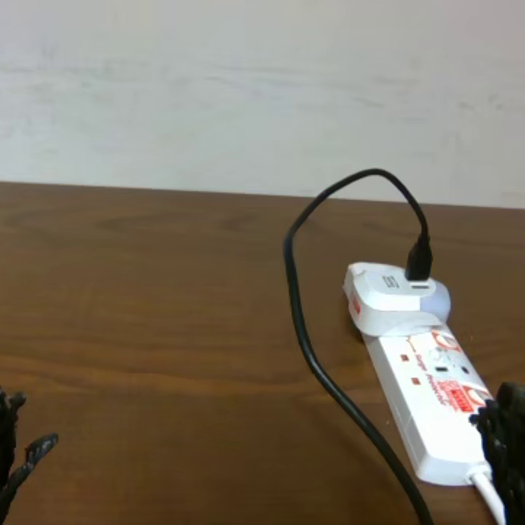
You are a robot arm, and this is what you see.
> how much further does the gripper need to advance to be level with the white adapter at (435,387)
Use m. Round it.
Looks like 0.18 m.
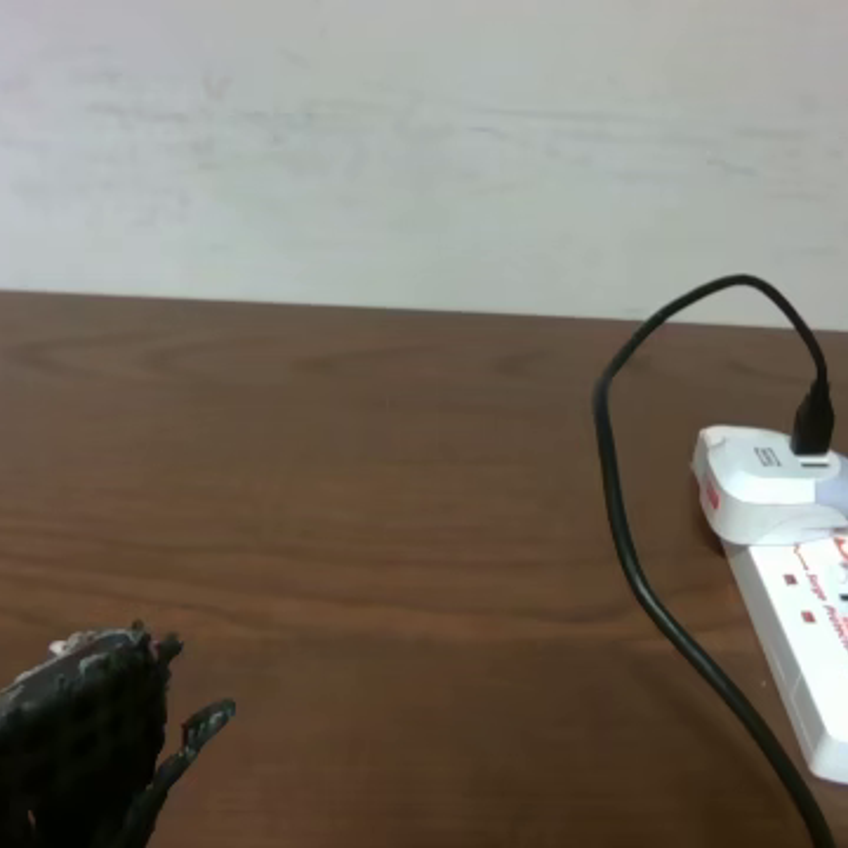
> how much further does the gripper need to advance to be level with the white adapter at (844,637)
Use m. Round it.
Looks like 0.17 m.
